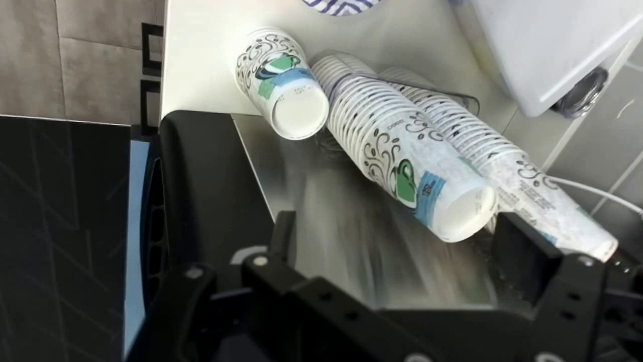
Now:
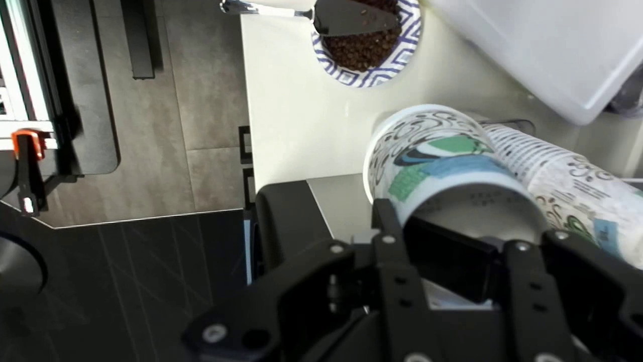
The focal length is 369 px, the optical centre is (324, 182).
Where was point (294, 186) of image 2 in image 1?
[212, 119]
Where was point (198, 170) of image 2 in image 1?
[74, 66]
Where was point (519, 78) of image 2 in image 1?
[495, 52]
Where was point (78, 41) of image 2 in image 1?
out of view
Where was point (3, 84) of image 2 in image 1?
out of view
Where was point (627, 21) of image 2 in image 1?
[603, 19]
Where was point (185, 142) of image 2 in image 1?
[58, 25]
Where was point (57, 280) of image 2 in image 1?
out of view
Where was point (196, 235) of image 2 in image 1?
[64, 146]
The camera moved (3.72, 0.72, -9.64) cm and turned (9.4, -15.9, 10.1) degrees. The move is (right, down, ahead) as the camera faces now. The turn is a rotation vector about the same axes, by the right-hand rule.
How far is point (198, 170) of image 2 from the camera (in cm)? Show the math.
Match in image 1: (74, 66)
Lens distortion: small
Without the rotation = (74, 66) rotated by (-9.4, 15.9, -10.1) degrees = (198, 170)
Shift in x = 198 - 198 = 0 px, too small to triangulate
Depth by eye: about 146.0 cm
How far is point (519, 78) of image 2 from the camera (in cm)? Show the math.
Match in image 1: (495, 52)
Lens distortion: small
Without the rotation = (495, 52) rotated by (-9.4, 15.9, -10.1) degrees = (601, 60)
Shift in x = 601 - 519 = 82 px
Pixels from centre = 601 - 324 = 277 px
Depth = (focal length * move right - pixels from centre * move ahead) / shift = (369 * 3.72 - 277 * (-9.64)) / 82 = (1372.68 - (-2670.28)) / 82 = 4042.96 / 82 = 49.3 cm
